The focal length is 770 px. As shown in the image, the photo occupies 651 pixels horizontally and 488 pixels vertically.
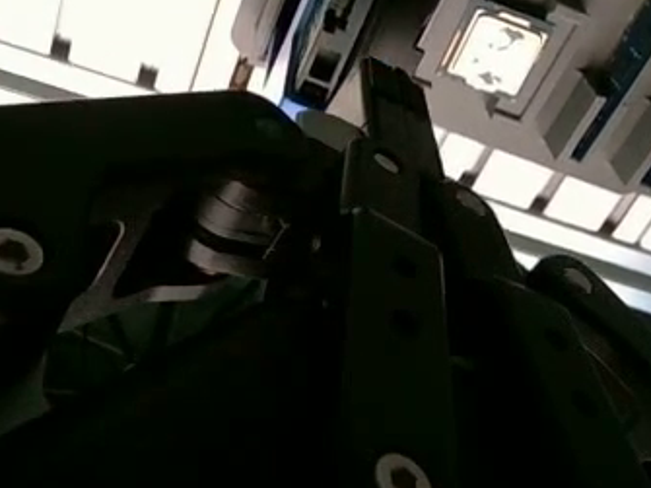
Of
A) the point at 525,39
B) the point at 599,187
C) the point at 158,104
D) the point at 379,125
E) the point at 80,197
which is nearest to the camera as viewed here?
the point at 80,197

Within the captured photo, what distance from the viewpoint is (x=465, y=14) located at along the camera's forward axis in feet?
1.00

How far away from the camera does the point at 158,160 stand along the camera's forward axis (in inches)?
3.85

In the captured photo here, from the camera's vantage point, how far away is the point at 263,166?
10.9cm

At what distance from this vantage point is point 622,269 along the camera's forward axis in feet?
1.35

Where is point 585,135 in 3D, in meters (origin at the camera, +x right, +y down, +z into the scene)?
(0.111, -0.047, 0.326)

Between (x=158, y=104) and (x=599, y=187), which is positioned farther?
(x=599, y=187)

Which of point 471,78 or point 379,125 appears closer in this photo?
point 379,125

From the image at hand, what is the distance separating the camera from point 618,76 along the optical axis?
0.32 metres

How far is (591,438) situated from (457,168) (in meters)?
0.30

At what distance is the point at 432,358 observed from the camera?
84 mm

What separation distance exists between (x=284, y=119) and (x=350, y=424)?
0.06m

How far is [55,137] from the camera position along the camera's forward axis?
91 millimetres

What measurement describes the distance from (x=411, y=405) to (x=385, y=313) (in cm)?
1.3

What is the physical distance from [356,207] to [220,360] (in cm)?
3.4

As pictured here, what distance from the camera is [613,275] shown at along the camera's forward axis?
0.41 m

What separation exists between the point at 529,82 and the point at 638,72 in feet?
0.14

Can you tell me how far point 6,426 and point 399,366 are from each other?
0.04 metres

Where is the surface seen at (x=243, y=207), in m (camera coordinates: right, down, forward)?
(-0.012, -0.006, 0.113)

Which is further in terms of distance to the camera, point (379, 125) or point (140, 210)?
point (379, 125)

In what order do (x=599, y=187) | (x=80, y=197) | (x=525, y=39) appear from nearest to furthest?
(x=80, y=197) → (x=525, y=39) → (x=599, y=187)

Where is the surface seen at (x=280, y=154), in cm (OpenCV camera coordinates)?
(-0.7, -1.3, 11.2)

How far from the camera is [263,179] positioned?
0.11 metres
